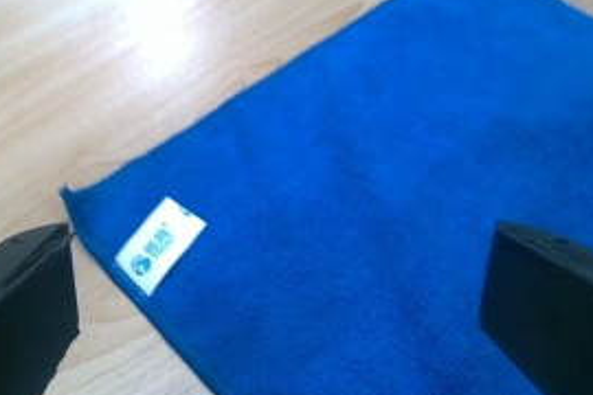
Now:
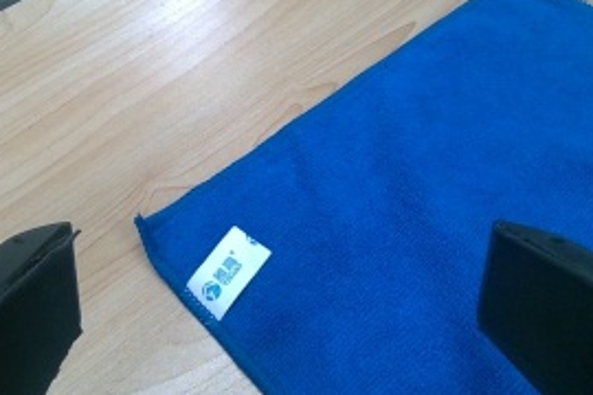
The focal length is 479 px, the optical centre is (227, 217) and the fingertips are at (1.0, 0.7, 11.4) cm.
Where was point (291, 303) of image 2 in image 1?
[225, 276]
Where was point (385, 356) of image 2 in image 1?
[324, 328]
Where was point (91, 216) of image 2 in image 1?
[18, 192]
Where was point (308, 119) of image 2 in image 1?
[251, 93]
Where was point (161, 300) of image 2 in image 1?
[88, 276]
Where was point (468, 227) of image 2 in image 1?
[413, 195]
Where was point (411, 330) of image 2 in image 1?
[353, 301]
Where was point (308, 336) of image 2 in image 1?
[243, 309]
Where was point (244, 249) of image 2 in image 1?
[178, 220]
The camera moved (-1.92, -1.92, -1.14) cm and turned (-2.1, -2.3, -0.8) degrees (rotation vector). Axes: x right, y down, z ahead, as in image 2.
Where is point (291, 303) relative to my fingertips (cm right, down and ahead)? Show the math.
In image 1: (225, 276)
Lens distortion: small
Without the rotation = (225, 276) rotated by (2.1, 2.3, 0.8) degrees = (244, 258)
Shift in x = 244 - 291 = -47 px
Pixels from centre = 244 - 227 = 17 px
Depth = (focal length * move right - pixels from centre * move ahead) / shift = (479 * (-1.92) - 17 * (-1.14)) / (-47) = (-919.68 - (-19.38)) / (-47) = -900.3 / (-47) = 19.2 cm
Right of the camera = (x - centre x) * depth / focal length = (291 - 227) * 19.2 / 479 = 2.6 cm
Down from the camera = (y - centre y) * depth / focal length = (303 - 217) * 19.2 / 479 = 3.4 cm
Offset = (right, down, depth) - fingertips = (2.6, 3.4, 19.2) - (1.0, 0.7, 11.4) = (1.6, 2.7, 7.8) cm
Between the fingers? no
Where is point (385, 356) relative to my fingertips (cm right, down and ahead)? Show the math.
In image 1: (324, 328)
Lens distortion: small
Without the rotation = (324, 328) rotated by (2.1, 2.3, 0.8) degrees = (342, 312)
Shift in y = 312 - 356 = -44 px
Pixels from centre = 312 - 217 = 95 px
Depth = (focal length * move down - pixels from centre * move ahead) / shift = (479 * (-1.92) - 95 * (-1.14)) / (-44) = (-919.68 - (-108.3)) / (-44) = -811.38 / (-44) = 18.4 cm
Right of the camera = (x - centre x) * depth / focal length = (385 - 227) * 18.4 / 479 = 6.1 cm
Down from the camera = (y - centre y) * depth / focal length = (356 - 217) * 18.4 / 479 = 5.3 cm
Offset = (right, down, depth) - fingertips = (6.1, 5.3, 18.4) - (1.0, 0.7, 11.4) = (5.1, 4.6, 7.0) cm
Between the fingers? no
